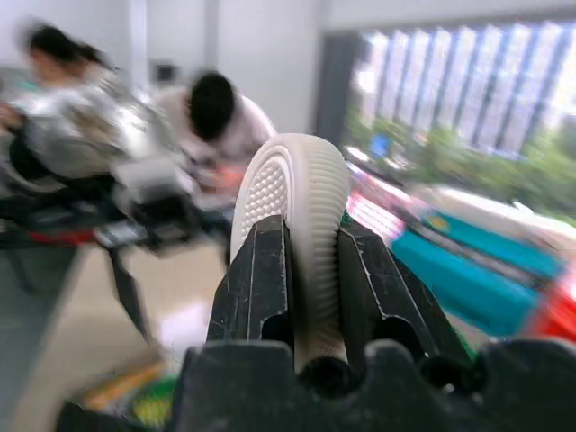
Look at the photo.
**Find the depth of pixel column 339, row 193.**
roughly 93 mm

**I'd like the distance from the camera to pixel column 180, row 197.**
roughly 258 mm

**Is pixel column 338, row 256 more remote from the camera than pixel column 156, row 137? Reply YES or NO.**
NO

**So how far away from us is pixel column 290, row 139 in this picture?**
roughly 101 mm

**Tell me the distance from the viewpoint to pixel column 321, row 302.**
roughly 83 mm

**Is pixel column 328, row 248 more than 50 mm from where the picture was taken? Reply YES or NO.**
YES

